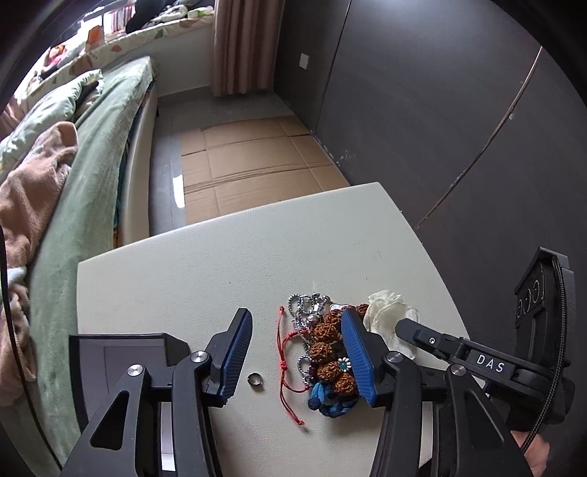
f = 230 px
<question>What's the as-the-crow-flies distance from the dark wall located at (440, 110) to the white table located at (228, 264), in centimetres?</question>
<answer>Estimated: 65.0 centimetres.</answer>
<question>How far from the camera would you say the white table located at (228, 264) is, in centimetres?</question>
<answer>It's 22.7 centimetres away.</answer>
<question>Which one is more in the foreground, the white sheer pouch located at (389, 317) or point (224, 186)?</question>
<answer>It's the white sheer pouch located at (389, 317).</answer>
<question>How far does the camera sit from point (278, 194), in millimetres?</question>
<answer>I'd estimate 867 millimetres.</answer>
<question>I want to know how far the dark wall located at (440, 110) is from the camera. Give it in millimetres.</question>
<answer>Depth: 428 millimetres.</answer>
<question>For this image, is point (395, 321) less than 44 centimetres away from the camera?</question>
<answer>Yes</answer>
